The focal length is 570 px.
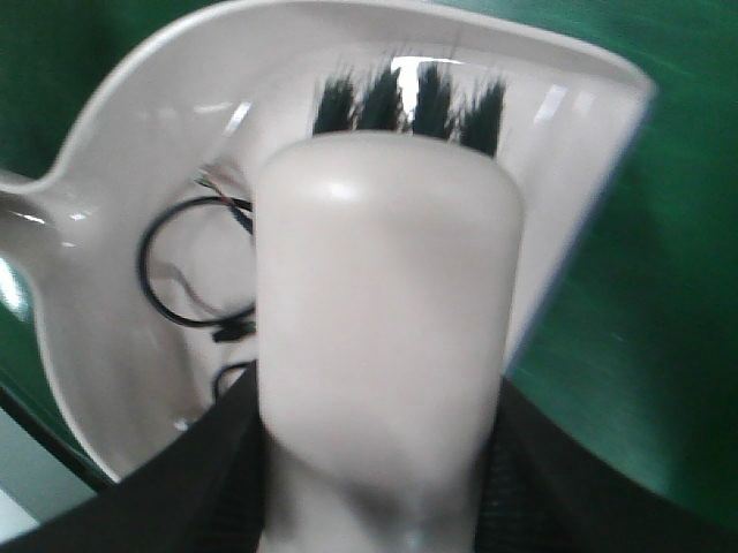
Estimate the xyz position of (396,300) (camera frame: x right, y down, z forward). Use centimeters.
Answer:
(0.4, 0.6, 8.6)

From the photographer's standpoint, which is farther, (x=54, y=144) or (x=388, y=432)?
(x=54, y=144)

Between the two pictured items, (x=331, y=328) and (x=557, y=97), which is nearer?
(x=331, y=328)

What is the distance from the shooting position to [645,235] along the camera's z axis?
0.201m

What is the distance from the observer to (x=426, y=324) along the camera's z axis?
88 mm

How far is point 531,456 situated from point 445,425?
0.054 feet

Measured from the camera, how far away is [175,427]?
0.263 meters

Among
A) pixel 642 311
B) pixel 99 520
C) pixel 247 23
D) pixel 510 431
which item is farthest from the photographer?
pixel 642 311

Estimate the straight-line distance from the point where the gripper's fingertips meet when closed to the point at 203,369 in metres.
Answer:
0.178

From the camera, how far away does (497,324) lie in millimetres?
96

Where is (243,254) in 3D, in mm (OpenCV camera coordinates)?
(-57, -2, 255)

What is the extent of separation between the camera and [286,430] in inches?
3.80

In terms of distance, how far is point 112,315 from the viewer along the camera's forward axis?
0.791 ft

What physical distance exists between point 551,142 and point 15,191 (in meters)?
0.187

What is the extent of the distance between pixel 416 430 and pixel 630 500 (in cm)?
3.3

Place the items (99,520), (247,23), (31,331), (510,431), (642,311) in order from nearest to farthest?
(99,520) < (510,431) < (247,23) < (642,311) < (31,331)

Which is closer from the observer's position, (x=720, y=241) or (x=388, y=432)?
(x=388, y=432)

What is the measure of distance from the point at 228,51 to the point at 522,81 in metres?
0.101

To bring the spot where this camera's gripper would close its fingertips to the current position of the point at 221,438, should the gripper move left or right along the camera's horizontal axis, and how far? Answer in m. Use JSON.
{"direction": "left", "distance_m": 0.022}

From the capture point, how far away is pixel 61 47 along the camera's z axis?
0.265m

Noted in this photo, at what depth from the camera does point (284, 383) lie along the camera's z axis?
95 mm

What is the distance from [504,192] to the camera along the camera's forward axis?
0.090m

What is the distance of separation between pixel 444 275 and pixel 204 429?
0.142 feet

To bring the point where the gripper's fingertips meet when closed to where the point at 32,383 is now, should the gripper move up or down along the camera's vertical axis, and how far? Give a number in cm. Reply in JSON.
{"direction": "down", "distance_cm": 4.0}

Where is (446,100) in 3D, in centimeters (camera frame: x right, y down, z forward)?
(2.0, -4.2, 15.3)

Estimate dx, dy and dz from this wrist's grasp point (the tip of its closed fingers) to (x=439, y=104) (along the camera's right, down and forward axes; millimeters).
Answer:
(17, -69, 24)

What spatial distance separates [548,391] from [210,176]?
6.51 inches
